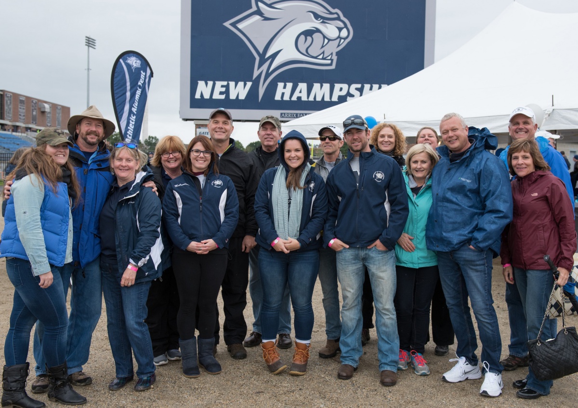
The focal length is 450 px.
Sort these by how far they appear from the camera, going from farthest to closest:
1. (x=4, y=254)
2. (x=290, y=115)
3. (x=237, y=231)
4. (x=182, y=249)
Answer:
(x=290, y=115) → (x=237, y=231) → (x=182, y=249) → (x=4, y=254)

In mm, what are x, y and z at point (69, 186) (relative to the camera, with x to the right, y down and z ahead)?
(-1537, -123, 3172)

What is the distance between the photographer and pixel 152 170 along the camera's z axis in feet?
12.9

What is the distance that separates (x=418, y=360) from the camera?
370cm

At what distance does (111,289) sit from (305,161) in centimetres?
179

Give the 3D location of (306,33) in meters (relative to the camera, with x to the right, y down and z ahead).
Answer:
(0.57, -5.74, 15.22)

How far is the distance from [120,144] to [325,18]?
43.9 feet

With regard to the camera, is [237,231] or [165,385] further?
[237,231]

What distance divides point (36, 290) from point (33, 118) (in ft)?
287

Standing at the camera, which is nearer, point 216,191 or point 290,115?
point 216,191

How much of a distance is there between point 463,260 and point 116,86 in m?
6.34

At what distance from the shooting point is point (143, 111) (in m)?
7.91

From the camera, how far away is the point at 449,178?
343 centimetres

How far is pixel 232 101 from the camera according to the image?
15086mm

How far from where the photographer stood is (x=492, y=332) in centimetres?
333

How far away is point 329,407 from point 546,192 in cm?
214

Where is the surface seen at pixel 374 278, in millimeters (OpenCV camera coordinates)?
(668, 578, 3537)

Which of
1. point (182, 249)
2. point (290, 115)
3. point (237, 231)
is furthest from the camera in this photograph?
point (290, 115)

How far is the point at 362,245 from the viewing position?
137 inches

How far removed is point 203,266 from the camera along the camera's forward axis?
3.56m

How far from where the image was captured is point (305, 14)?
599 inches

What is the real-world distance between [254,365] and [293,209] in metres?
1.40

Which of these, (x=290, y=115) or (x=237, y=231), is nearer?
(x=237, y=231)
